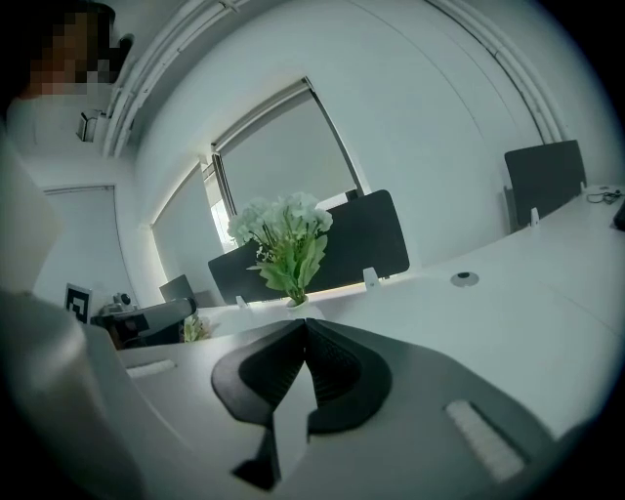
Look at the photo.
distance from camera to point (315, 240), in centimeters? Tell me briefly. Point (315, 240) sits 21.4 centimeters from the camera.
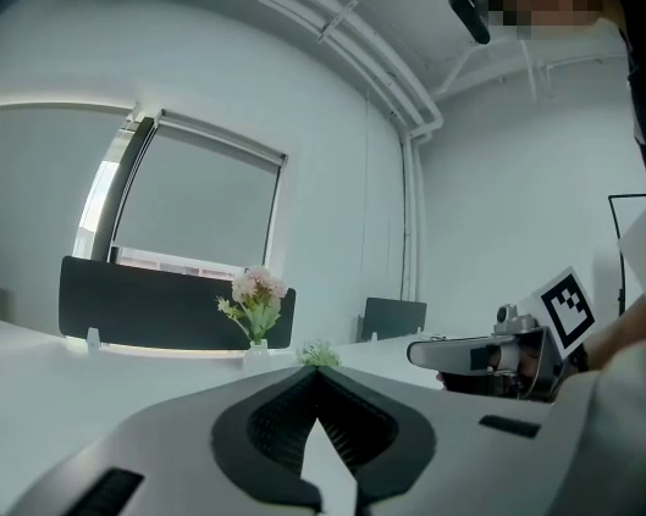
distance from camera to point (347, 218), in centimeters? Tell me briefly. Point (347, 218) sits 108.5 centimeters from the camera.
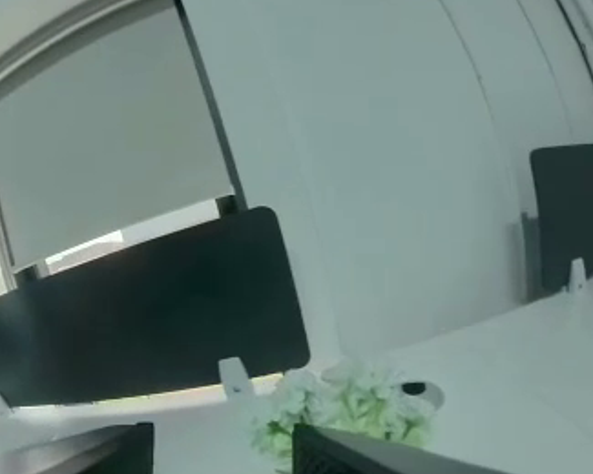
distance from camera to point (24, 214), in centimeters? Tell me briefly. Point (24, 214) sits 54.2 centimeters from the camera.
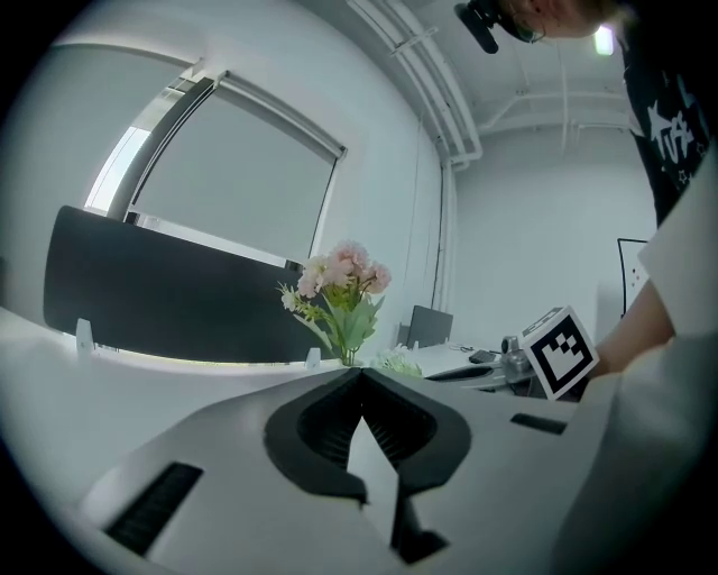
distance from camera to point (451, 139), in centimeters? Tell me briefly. Point (451, 139) sits 138.0 centimeters from the camera.
